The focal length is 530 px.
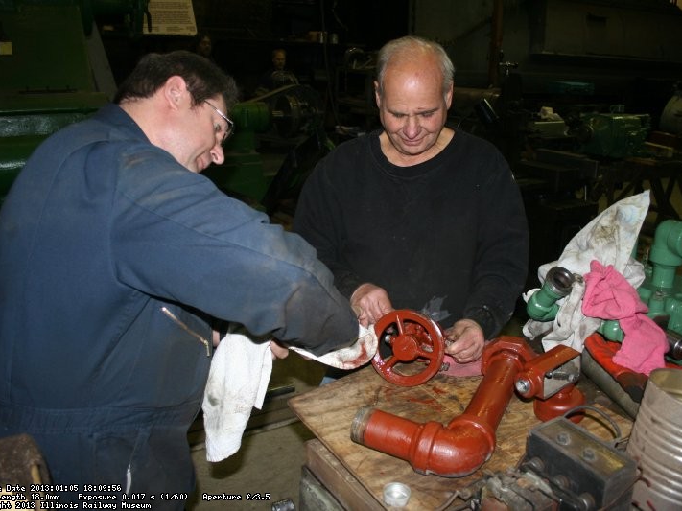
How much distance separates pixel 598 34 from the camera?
7.08 meters

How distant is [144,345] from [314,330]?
31 cm

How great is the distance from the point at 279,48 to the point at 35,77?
4164 millimetres

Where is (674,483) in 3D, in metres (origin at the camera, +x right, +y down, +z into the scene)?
(0.51, 0.35, 0.80)

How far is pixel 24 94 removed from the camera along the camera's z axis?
2583mm

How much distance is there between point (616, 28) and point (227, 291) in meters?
8.28

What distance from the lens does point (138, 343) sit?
0.96 m

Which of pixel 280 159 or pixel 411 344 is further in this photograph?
pixel 280 159

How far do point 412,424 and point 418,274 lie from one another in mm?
647

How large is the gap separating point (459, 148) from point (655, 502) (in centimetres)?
102

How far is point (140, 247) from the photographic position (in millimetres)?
814

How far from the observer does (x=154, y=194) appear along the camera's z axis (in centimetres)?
80

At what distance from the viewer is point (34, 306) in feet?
3.00

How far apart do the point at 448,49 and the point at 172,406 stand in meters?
6.41

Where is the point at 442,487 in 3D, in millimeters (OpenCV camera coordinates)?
(180, 410, 932)

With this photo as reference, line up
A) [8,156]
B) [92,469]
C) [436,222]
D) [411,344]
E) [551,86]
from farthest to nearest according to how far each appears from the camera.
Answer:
[551,86], [8,156], [436,222], [411,344], [92,469]

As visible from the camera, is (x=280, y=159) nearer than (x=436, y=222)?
No

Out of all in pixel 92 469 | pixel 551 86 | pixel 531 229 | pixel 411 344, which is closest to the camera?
pixel 92 469

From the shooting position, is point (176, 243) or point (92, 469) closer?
point (176, 243)

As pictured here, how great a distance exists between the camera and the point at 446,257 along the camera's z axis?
1.53m

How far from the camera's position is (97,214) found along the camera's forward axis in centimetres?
84

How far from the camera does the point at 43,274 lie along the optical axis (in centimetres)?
89

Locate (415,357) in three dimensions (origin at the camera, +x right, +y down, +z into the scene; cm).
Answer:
(18, 25, 128)
